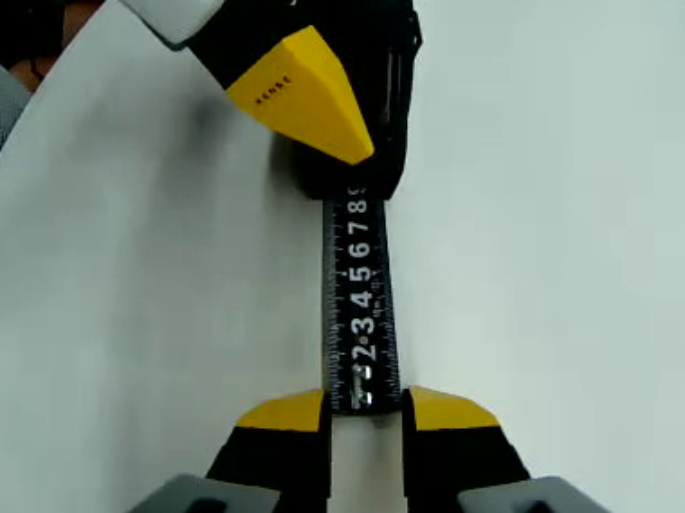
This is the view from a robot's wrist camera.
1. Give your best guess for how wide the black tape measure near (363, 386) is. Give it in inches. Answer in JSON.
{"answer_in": 0.9}
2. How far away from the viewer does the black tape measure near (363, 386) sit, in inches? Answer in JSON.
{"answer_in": 4.4}
